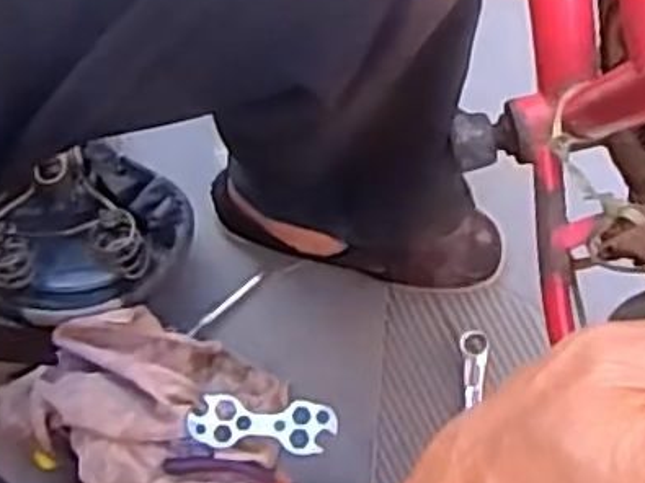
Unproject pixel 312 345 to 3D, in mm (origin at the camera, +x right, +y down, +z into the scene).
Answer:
(-9, 92, 827)

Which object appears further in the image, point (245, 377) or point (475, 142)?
point (245, 377)

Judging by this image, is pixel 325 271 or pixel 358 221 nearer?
pixel 358 221

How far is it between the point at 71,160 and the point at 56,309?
0.415 feet

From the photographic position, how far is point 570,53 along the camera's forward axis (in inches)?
22.09

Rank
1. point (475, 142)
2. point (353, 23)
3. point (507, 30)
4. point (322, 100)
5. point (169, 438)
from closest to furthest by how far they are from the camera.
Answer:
point (353, 23) → point (322, 100) → point (475, 142) → point (169, 438) → point (507, 30)

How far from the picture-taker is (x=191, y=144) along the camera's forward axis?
0.784 meters

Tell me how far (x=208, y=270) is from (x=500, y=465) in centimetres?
63.8

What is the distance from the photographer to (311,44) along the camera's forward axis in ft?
1.359

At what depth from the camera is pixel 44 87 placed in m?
0.435

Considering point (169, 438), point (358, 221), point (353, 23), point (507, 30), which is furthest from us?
point (507, 30)

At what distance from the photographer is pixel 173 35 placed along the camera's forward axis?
0.414 metres

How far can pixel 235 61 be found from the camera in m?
0.431

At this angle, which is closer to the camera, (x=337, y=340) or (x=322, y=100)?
(x=322, y=100)

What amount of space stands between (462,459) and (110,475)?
0.591 m

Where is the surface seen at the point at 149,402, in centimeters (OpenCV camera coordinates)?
(-14.5, 13.5, 78.1)

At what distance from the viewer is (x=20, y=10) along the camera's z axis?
1.372 ft

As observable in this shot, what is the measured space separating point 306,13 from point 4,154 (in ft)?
0.593

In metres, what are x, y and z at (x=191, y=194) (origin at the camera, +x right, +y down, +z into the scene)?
(-0.111, -0.039, 0.801)

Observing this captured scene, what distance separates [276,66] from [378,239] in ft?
0.981

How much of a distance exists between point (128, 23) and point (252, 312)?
0.445 meters

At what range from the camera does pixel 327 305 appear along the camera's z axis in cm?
83.4

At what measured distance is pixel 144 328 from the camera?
0.791 metres
